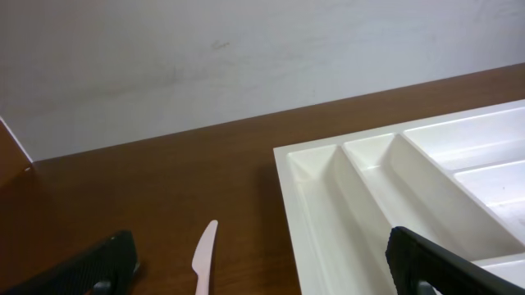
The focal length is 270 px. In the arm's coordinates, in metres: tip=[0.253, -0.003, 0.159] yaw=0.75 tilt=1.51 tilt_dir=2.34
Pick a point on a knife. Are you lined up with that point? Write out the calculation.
Knife: pixel (201, 263)
Going straight down, the gripper lands: below the picture
Offset right in the picture ≈ -0.101 m
Offset up in the picture ≈ 0.128 m
Picture right, in the arm's axes = (cos(yaw), sin(yaw)) = (cos(0.75), sin(0.75)) = (0.732, 0.682)
Picture up, in the arm's axes = (-sin(yaw), cos(yaw)) = (-0.682, 0.732)
Move = offset right × picture right + offset up × picture up = -0.101 × (0.732, 0.682) + 0.128 × (-0.682, 0.732) = (-0.161, 0.025) m
Goal = tip + move = (0.253, -0.003) + (-0.161, 0.025) = (0.092, 0.022) m
Distance to move = √((-0.161)² + 0.025²) = 0.163 m
Lined up (within 0.02 m)? 0.163 ≥ 0.02, so no
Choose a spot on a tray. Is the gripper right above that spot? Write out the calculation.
Tray: pixel (425, 174)
Going straight down, the gripper lands: below the picture
Offset right in the picture ≈ 0.169 m
Offset up in the picture ≈ 0.191 m
Picture right, in the arm's axes = (cos(yaw), sin(yaw)) = (cos(0.75), sin(0.75)) = (0.732, 0.682)
Picture up, in the arm's axes = (-sin(yaw), cos(yaw)) = (-0.682, 0.732)
Move = offset right × picture right + offset up × picture up = 0.169 × (0.732, 0.682) + 0.191 × (-0.682, 0.732) = (-0.007, 0.255) m
Goal = tip + move = (0.253, -0.003) + (-0.007, 0.255) = (0.246, 0.252) m
Distance to move = √((-0.007)² + 0.255²) = 0.255 m
Lined up (within 0.02 m)? 0.255 ≥ 0.02, so no
